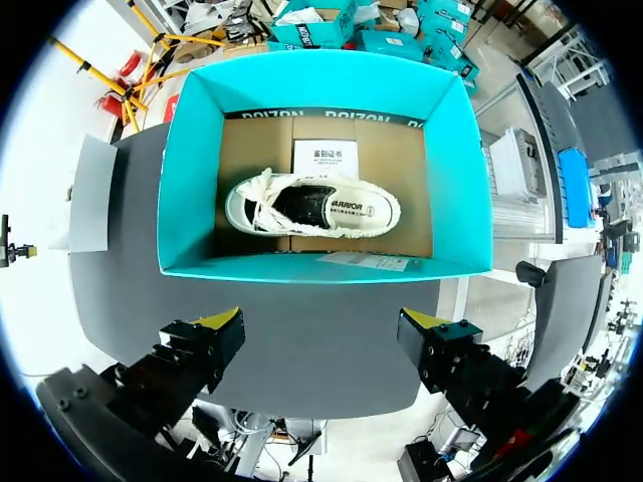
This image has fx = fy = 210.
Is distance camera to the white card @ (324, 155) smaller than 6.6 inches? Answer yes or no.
No

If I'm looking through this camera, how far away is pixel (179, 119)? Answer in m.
Approx. 0.200 meters

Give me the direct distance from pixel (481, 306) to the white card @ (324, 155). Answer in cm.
Approx. 144.6 centimeters

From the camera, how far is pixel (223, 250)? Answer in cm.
Approx. 34.3 centimeters

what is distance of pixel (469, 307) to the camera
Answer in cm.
Approx. 109.1 centimeters

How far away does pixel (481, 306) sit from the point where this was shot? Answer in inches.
Approx. 42.9 inches

